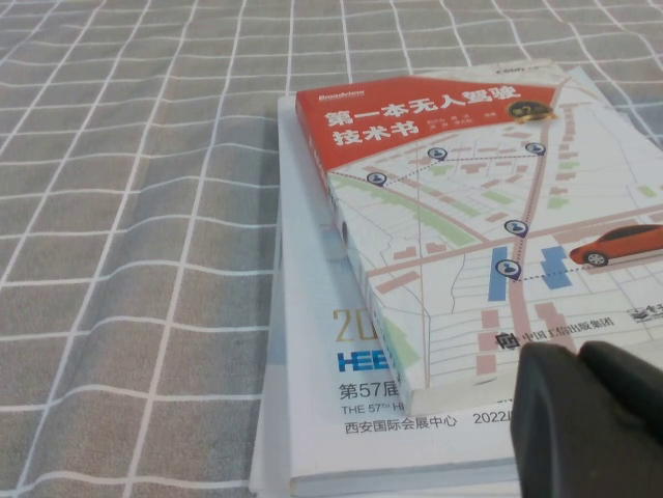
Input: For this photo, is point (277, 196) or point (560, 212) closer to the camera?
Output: point (560, 212)
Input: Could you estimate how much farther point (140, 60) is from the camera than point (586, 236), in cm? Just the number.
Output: 24.8
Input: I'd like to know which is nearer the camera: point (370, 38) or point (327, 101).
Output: point (327, 101)
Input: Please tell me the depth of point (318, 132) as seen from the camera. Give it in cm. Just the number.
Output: 36.5
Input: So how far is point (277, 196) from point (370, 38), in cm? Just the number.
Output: 23.7
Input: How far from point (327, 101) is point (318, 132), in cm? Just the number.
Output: 3.7
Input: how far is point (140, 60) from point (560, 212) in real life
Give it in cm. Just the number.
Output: 38.2
